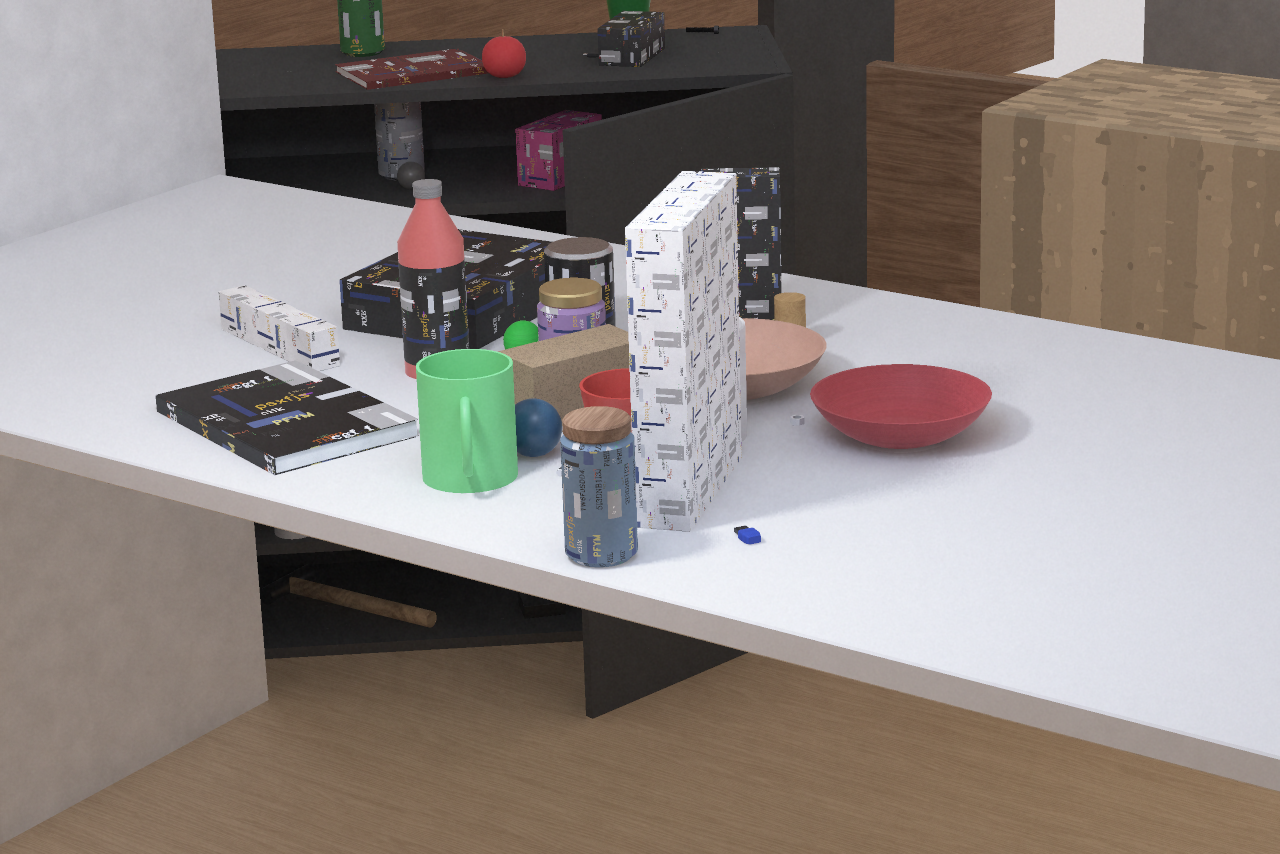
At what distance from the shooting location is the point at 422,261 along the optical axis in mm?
2978

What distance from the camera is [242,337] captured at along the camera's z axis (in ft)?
10.399

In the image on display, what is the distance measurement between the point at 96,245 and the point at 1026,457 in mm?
1321

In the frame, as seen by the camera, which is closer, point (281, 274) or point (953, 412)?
point (953, 412)

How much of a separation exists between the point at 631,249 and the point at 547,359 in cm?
33.5

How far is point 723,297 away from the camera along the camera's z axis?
266.7cm

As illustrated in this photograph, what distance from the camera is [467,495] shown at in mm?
2708

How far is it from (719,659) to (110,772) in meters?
0.887

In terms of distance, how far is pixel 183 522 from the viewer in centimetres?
390.4

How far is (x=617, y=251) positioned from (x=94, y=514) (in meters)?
0.819

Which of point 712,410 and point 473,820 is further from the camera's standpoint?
point 473,820

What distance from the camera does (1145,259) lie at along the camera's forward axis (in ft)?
12.488

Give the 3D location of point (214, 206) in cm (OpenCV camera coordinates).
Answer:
(-54.4, -28.2, 369.1)

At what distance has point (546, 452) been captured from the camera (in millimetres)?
2787

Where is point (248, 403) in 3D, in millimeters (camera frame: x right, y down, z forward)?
(-395, -24, 2916)

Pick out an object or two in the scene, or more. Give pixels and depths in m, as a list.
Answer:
- book (286, 417): 2.873 m
- USB stick (748, 534): 2.573 m

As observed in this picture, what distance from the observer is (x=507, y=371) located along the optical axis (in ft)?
8.860

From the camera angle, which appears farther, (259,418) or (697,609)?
(259,418)
